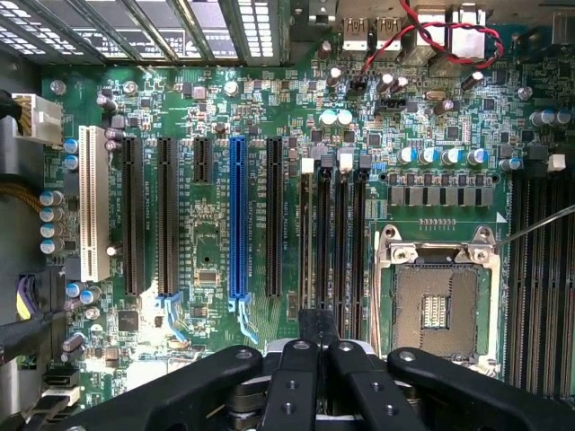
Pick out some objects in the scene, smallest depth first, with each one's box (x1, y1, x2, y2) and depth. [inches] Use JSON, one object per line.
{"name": "white PCI slot", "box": [79, 126, 111, 282], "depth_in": 7.5}
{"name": "silver cylindrical capacitor", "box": [326, 67, 342, 87], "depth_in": 7.5}
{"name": "silver cylindrical capacitor", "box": [461, 71, 484, 91], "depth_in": 7.5}
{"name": "silver cylindrical capacitor", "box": [433, 99, 455, 115], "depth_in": 7.5}
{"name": "silver cylindrical capacitor", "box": [96, 94, 118, 112], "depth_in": 7.6}
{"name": "silver cylindrical capacitor", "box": [376, 74, 394, 93], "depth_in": 7.6}
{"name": "silver cylindrical capacitor", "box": [389, 76, 409, 94], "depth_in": 7.6}
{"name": "black PCIe slot", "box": [157, 137, 179, 295], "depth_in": 7.6}
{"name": "black PCIe slot", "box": [121, 137, 146, 295], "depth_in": 7.7}
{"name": "blue PCIe slot", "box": [229, 136, 248, 299], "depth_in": 7.7}
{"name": "silver cylindrical capacitor", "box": [40, 190, 64, 207], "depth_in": 7.7}
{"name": "silver cylindrical capacitor", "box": [40, 207, 65, 223], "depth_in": 7.7}
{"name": "silver cylindrical capacitor", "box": [466, 148, 487, 165], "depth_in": 7.8}
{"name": "silver cylindrical capacitor", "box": [529, 110, 555, 128], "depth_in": 7.8}
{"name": "silver cylindrical capacitor", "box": [499, 158, 522, 172], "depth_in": 7.8}
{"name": "silver cylindrical capacitor", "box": [440, 148, 461, 165], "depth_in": 7.8}
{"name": "silver cylindrical capacitor", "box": [40, 222, 64, 239], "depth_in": 7.8}
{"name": "silver cylindrical capacitor", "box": [79, 286, 102, 305], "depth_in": 7.9}
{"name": "black PCIe slot", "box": [266, 136, 283, 297], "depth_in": 7.9}
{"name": "silver cylindrical capacitor", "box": [62, 332, 85, 352], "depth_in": 8.0}

